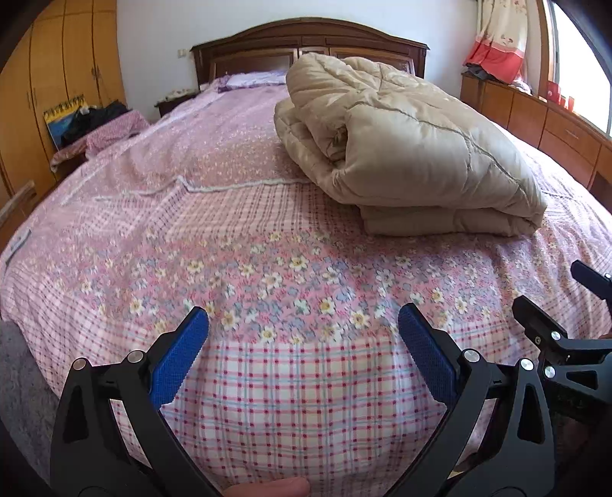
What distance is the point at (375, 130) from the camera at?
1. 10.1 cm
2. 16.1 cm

1

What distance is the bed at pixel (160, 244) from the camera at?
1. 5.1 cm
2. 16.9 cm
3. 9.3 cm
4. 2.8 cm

2

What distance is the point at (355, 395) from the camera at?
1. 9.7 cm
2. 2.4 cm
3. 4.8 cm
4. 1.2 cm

1

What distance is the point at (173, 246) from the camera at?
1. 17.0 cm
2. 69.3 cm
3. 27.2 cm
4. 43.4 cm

1

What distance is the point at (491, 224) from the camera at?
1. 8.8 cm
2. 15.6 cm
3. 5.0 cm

2

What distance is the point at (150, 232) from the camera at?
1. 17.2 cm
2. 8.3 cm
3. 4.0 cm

1

